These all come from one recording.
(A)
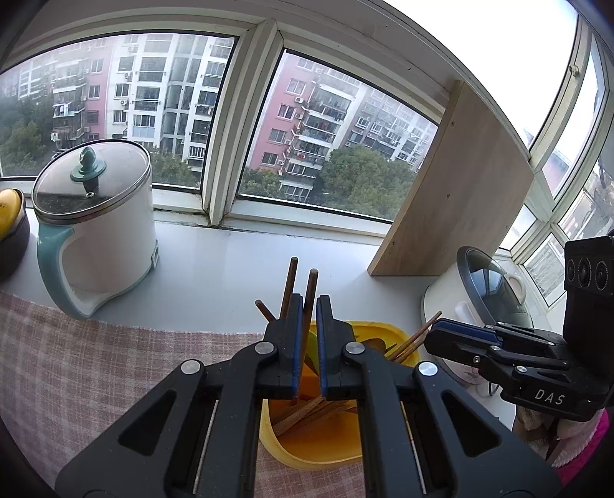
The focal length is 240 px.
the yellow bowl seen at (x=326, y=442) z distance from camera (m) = 0.190
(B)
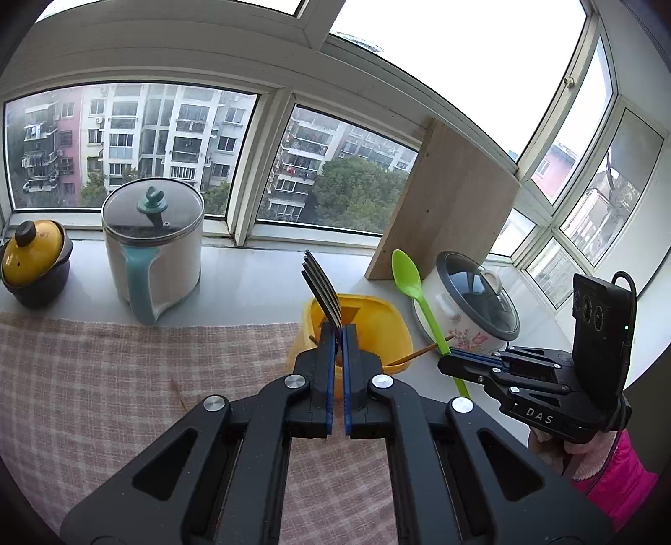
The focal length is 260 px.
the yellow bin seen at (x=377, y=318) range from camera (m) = 0.384
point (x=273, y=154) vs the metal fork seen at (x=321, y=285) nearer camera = metal fork seen at (x=321, y=285)
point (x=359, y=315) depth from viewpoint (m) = 0.385
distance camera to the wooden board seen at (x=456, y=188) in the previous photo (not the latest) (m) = 0.390
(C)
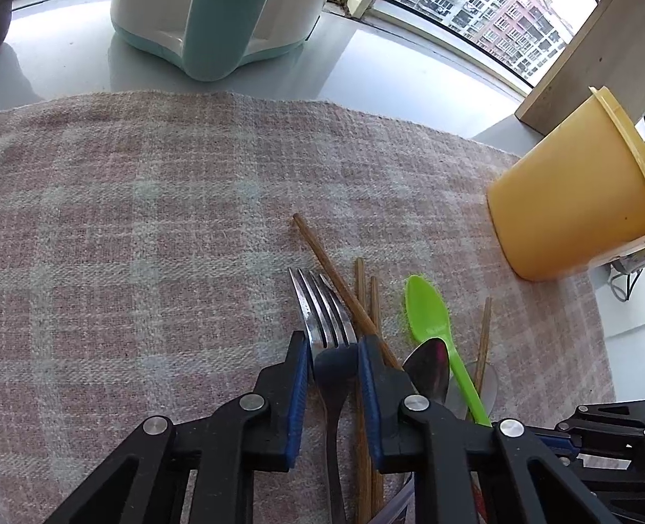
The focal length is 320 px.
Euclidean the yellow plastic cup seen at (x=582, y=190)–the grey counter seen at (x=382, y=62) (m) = 0.229
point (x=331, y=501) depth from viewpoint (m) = 0.105
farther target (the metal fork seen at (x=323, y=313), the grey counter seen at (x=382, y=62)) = grey counter
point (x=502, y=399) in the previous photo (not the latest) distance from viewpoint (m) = 0.133
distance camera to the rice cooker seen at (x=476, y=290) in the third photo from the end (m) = 0.296
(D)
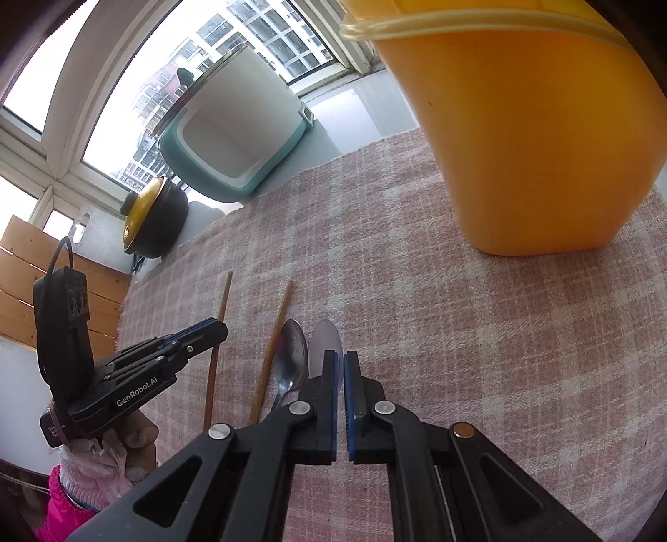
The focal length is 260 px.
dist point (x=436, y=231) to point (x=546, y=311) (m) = 0.087
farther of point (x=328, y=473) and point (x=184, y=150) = point (x=184, y=150)
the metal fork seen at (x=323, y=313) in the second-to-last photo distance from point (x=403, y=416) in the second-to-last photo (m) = 0.061
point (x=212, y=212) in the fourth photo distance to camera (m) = 0.339
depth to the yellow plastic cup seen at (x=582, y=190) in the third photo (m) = 0.151
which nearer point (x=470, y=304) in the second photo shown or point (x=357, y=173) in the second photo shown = point (x=470, y=304) in the second photo shown
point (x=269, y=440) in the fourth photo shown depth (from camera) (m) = 0.062
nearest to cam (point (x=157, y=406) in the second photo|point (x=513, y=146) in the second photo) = point (x=157, y=406) in the second photo
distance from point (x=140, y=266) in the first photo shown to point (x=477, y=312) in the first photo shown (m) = 0.474
